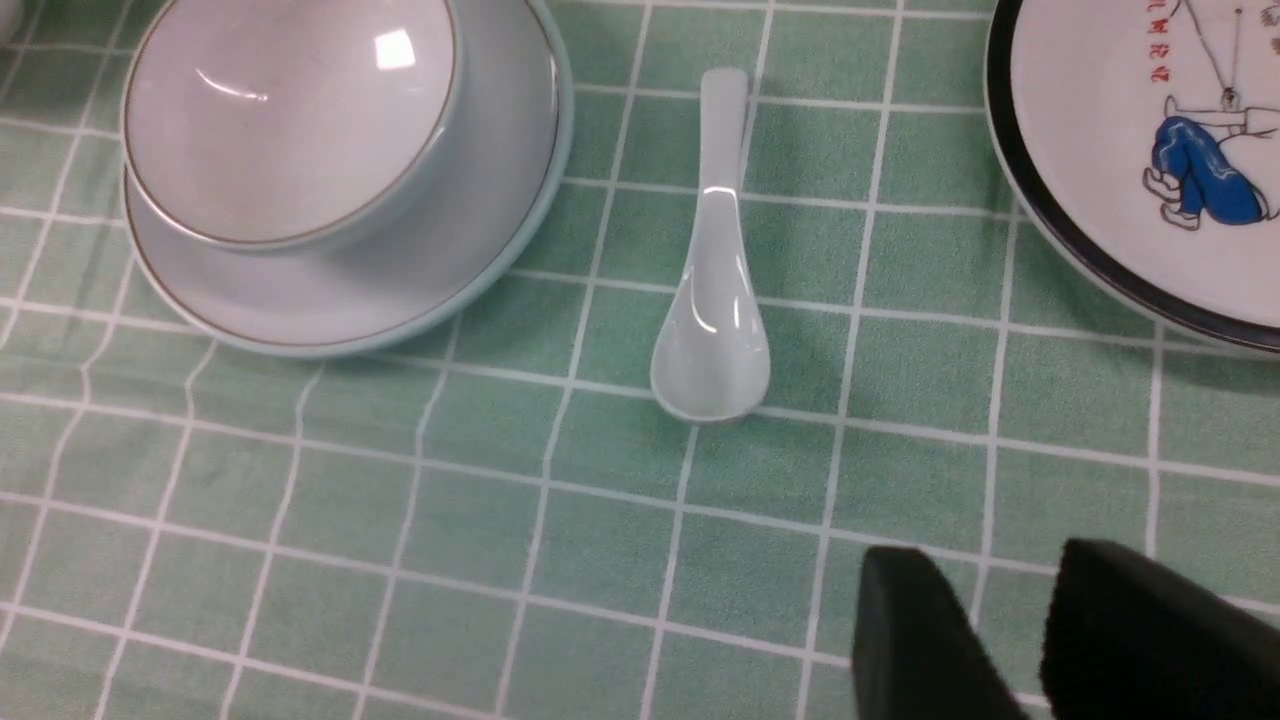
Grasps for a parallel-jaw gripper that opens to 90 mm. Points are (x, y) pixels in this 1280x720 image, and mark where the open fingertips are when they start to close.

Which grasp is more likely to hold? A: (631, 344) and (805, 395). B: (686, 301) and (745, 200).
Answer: A

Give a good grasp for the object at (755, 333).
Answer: [[656, 256], [776, 244]]

